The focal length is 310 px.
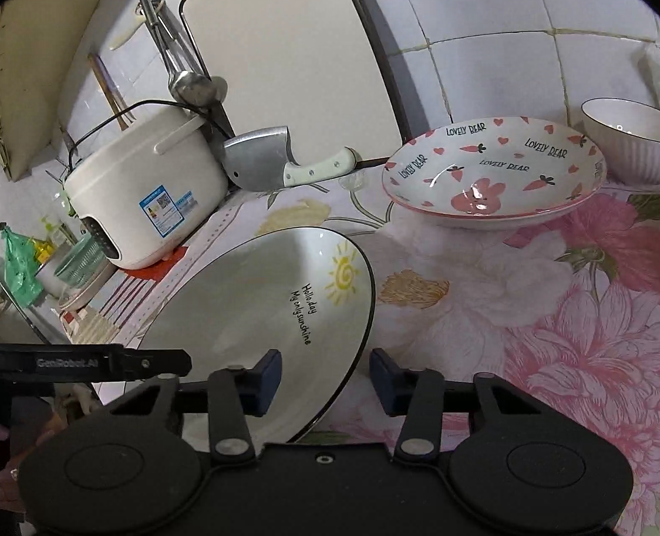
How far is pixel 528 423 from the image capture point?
0.056 m

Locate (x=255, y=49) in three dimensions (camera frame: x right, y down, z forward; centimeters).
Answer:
(-9.8, -29.8, 34.1)

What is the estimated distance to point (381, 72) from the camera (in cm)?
29.5

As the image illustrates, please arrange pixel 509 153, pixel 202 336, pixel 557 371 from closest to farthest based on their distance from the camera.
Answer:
pixel 557 371 < pixel 202 336 < pixel 509 153

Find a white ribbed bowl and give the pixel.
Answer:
(627, 137)

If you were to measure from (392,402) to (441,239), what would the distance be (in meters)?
0.162

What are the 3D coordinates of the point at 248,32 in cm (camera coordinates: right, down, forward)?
(-10.7, -32.3, 32.7)

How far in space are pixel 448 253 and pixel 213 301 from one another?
0.583ft

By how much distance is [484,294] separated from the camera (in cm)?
17.3

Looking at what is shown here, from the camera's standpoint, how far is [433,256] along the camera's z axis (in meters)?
0.215

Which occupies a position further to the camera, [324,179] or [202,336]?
[324,179]

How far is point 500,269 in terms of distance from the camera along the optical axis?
18.1 cm

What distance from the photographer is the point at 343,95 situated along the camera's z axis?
0.335 meters

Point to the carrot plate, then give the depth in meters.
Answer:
(492, 163), 0.264 meters

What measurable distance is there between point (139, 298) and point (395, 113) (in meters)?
0.413

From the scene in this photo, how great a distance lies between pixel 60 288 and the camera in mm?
669

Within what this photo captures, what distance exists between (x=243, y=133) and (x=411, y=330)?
1.342ft

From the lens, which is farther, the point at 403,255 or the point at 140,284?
the point at 140,284

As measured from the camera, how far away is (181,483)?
4.1 centimetres
